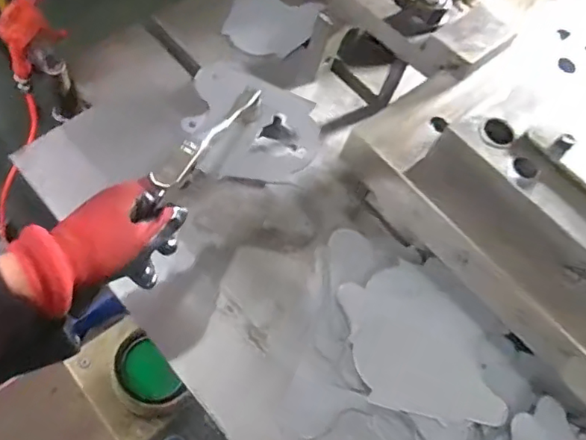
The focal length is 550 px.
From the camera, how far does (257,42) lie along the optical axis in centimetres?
76.2

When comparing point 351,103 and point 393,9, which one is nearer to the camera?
point 393,9

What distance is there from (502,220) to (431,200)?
0.058m

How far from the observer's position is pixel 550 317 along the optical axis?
1.633 ft

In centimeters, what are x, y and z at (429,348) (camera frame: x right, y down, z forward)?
(12.6, 12.4, 56.2)

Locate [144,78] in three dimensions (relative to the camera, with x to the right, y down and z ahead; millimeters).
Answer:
(-204, -192, 721)

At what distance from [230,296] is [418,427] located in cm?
21.8

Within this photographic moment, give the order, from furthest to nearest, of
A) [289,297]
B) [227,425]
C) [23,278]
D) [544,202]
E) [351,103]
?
[351,103], [289,297], [227,425], [544,202], [23,278]

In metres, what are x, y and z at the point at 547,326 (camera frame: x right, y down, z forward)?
(0.205, 0.088, 0.502)

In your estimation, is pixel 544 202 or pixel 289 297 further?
pixel 289 297

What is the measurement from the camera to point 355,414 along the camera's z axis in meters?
0.546

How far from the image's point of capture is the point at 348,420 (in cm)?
54.4

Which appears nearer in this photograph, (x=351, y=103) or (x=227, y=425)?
(x=227, y=425)

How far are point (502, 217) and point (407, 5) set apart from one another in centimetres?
27.0

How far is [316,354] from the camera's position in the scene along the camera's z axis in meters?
0.571

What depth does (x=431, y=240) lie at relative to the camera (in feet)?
1.770

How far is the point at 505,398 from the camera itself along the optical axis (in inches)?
21.73

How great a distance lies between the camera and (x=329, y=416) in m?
0.542

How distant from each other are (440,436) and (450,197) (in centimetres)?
21.9

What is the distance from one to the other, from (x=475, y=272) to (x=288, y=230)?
0.661 feet

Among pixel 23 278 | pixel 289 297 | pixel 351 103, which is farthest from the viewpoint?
pixel 351 103

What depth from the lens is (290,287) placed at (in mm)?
608

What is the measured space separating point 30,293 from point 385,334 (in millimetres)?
343
